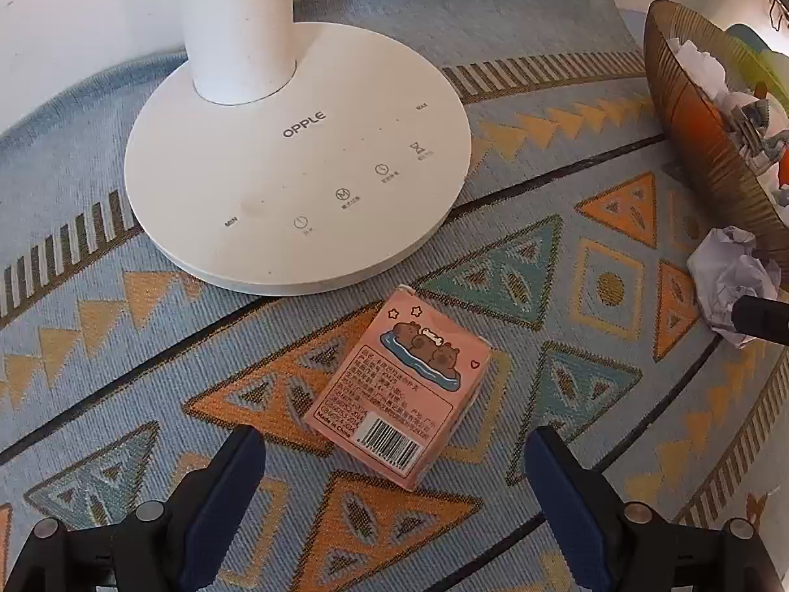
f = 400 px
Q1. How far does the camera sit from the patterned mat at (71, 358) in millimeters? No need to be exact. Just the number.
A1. 127

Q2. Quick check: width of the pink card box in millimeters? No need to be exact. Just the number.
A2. 42

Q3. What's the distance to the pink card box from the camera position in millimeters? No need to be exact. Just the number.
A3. 126

